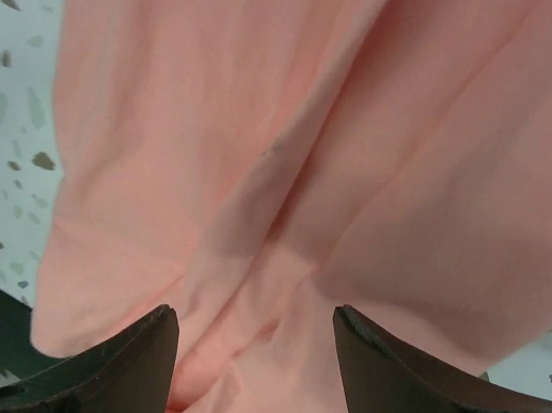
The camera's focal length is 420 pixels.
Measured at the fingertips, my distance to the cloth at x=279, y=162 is 5.4cm.
